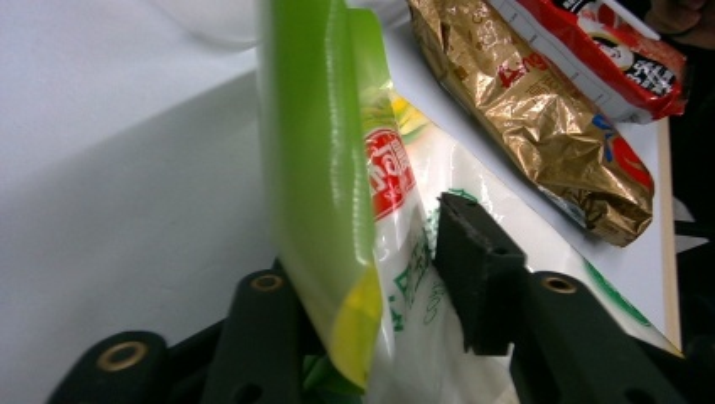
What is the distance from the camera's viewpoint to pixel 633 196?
0.553 ft

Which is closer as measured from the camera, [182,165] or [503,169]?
[182,165]

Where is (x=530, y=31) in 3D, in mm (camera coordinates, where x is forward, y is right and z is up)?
(262, 124, 124)

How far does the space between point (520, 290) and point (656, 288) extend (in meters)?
0.18

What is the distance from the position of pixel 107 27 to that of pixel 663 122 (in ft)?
1.32

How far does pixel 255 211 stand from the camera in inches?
4.85

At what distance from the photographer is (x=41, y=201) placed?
0.10 meters

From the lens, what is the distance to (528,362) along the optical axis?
7.0 cm

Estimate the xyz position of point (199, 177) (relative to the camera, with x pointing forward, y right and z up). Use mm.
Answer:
(121, -52, 8)

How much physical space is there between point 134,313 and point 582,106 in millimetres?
209

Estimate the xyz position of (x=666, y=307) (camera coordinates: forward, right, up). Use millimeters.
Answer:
(190, 162, -55)

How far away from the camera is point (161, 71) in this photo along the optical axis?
0.14 meters

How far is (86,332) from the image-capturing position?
9.0 cm

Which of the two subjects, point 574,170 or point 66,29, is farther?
point 574,170

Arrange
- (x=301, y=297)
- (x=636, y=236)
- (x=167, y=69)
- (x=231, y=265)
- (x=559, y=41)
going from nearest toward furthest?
(x=301, y=297)
(x=231, y=265)
(x=167, y=69)
(x=636, y=236)
(x=559, y=41)

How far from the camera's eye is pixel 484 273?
3.00 inches

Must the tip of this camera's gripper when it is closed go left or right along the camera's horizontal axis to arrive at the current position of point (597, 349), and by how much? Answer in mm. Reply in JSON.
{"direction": "right", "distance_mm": 27}

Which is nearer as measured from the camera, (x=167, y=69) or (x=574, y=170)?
(x=167, y=69)

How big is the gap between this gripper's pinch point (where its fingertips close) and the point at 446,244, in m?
0.02

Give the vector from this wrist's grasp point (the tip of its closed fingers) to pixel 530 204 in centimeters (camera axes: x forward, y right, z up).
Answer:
(7.2, 7.8, 0.6)

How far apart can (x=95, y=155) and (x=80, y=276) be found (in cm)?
3.8

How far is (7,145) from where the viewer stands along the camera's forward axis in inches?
4.03

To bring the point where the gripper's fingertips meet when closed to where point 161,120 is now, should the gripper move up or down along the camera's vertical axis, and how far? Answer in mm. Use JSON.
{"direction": "up", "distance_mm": 36}

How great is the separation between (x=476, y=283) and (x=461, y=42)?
148 mm

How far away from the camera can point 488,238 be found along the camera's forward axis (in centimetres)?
8.2

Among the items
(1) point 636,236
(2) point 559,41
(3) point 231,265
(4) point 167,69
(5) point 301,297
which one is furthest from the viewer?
(2) point 559,41

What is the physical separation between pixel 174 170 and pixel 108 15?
0.07m
